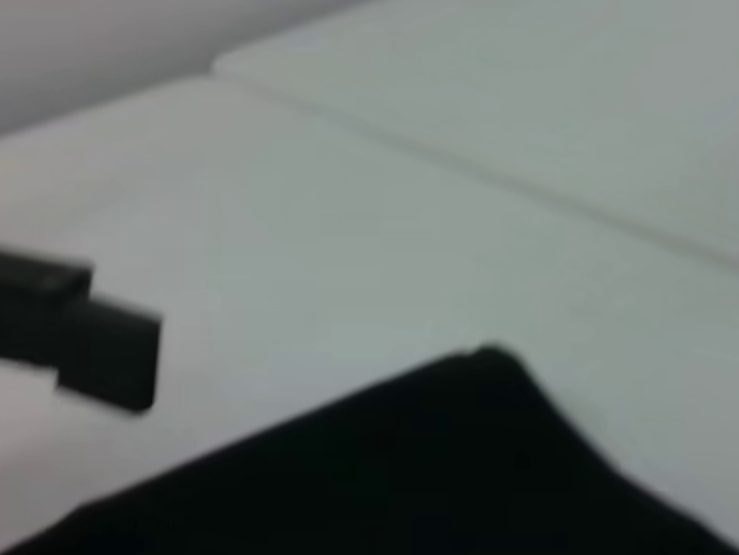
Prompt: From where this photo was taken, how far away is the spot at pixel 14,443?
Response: 41.6cm

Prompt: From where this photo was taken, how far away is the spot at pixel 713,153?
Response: 52.8cm

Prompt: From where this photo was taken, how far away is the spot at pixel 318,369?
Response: 42.4cm

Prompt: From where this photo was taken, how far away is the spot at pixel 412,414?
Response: 37.9cm

